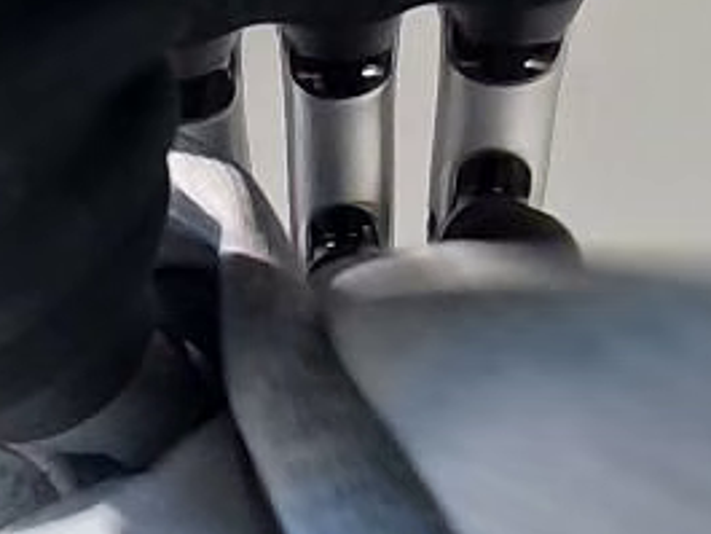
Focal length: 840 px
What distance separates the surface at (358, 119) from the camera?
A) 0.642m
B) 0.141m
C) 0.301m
B)

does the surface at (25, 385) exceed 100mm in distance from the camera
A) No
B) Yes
A)

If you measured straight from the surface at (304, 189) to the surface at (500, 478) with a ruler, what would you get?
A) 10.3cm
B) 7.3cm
B)

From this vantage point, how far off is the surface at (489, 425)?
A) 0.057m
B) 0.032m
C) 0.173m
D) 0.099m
D)

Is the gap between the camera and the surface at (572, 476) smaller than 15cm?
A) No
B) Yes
B)

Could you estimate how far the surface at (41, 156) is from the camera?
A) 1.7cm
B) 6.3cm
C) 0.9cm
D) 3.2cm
B)

